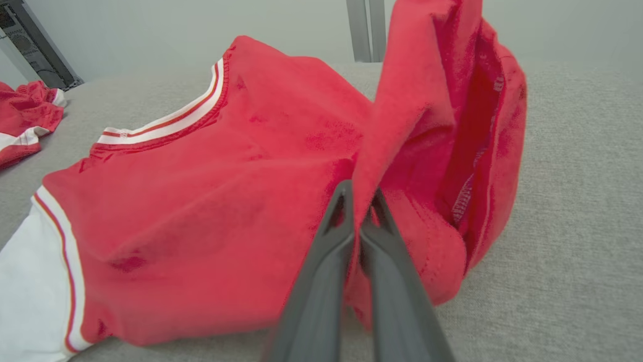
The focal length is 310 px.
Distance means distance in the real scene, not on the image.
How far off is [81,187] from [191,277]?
158mm

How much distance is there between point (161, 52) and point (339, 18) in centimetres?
52.8

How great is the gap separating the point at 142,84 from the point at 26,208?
23.3 centimetres

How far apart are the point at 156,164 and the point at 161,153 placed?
0.016 m

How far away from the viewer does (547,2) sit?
477 millimetres

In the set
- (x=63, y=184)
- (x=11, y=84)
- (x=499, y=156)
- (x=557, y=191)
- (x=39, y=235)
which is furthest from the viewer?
(x=11, y=84)

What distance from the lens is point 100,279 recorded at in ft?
0.590

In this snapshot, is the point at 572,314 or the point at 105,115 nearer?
the point at 572,314

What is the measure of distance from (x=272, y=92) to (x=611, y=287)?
240mm

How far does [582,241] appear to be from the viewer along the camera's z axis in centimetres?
15.4

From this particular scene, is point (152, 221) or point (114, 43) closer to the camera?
point (152, 221)

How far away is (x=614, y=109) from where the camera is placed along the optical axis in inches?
8.71

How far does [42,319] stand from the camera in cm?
19.0

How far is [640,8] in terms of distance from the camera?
433mm

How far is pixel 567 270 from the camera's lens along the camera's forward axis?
0.146 meters

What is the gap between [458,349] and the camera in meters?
0.135

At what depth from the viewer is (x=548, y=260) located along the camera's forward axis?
15.1cm

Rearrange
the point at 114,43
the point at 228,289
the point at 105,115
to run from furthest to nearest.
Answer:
the point at 114,43 > the point at 105,115 > the point at 228,289

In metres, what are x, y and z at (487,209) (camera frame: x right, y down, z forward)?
(0.069, 0.012, 0.123)

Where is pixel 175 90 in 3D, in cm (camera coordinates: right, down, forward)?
(-18.9, -11.9, 40.3)

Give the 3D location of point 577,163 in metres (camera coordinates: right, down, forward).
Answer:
(0.172, -0.011, 0.188)

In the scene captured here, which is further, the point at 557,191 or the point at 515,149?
the point at 557,191

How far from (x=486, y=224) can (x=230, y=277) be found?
0.122m
